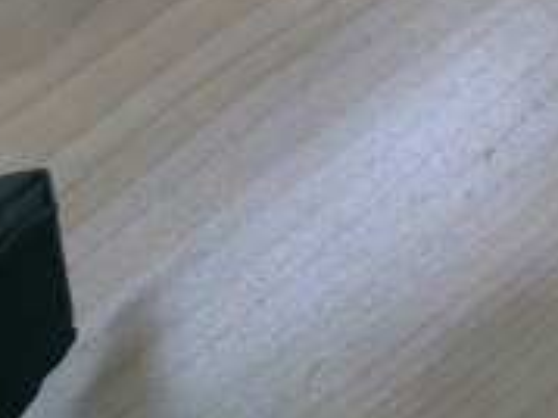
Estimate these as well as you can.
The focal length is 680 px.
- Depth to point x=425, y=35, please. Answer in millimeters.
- 134 mm.
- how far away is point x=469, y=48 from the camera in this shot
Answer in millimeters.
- 132 mm.
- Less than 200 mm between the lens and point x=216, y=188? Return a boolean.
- True
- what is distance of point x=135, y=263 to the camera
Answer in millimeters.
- 120 mm.
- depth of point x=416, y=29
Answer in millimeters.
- 135 mm.
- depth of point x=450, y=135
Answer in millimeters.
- 125 mm.
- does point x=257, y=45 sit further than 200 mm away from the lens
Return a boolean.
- False
